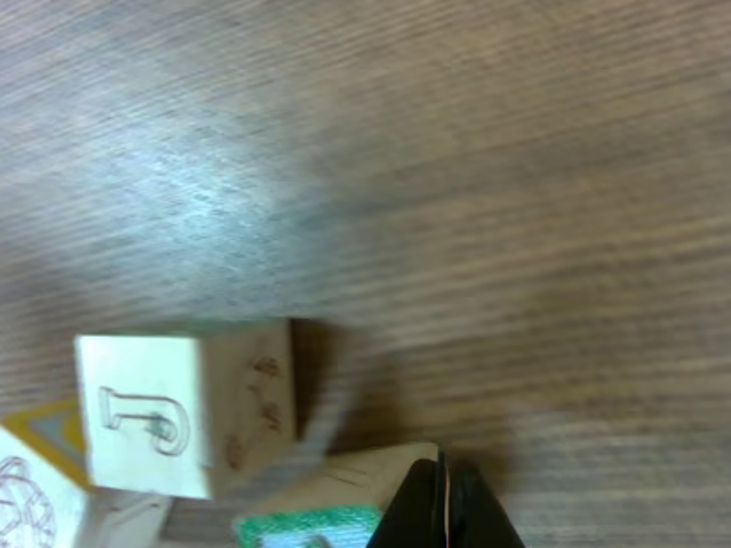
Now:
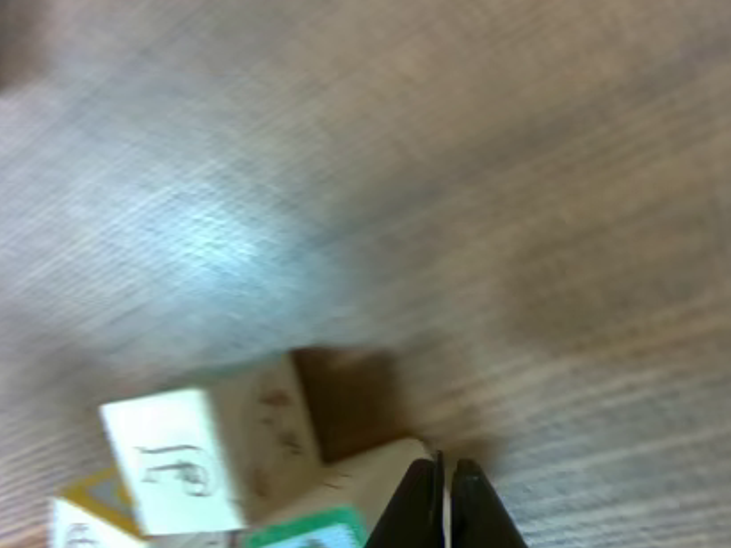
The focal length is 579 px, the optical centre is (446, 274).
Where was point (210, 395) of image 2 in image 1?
[202, 349]
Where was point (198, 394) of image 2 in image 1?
[190, 344]
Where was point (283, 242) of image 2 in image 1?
[308, 204]
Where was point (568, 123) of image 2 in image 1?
[642, 148]
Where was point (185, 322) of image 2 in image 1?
[178, 265]
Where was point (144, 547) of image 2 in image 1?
[83, 497]
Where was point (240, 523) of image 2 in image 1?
[204, 493]
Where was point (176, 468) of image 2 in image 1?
[148, 420]
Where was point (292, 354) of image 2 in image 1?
[290, 324]
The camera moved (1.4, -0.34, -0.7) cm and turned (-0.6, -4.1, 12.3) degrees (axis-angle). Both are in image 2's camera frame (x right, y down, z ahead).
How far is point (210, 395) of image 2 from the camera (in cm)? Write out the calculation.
Same point in image 1: (202, 349)
Lens distortion: small
Corrected for the turn = (202, 349) rotated by (0.6, 4.1, -12.3) degrees = (270, 386)
Disparity in x = 270 − 210 = 60 px
Pixels from centre = 270 − 446 = -176 px
Depth = (focal length × move right − pixels from centre × move ahead) ÷ disparity = (579 × 1.4 − (-176) × (-0.7)) ÷ 60 = (810.6 − 123.2) ÷ 60 = 687.4 ÷ 60 = 11.5 cm
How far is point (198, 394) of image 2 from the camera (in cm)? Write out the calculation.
Same point in image 1: (190, 344)
Lens distortion: small
Corrected for the turn = (190, 344) rotated by (0.6, 4.1, -12.3) degrees = (257, 383)
Disparity in x = 257 − 198 = 59 px
Pixels from centre = 257 − 446 = -189 px
Depth = (focal length × move right − pixels from centre × move ahead) ÷ disparity = (579 × 1.4 − (-189) × (-0.7)) ÷ 59 = (810.6 − 132.3) ÷ 59 = 678.3 ÷ 59 = 11.5 cm
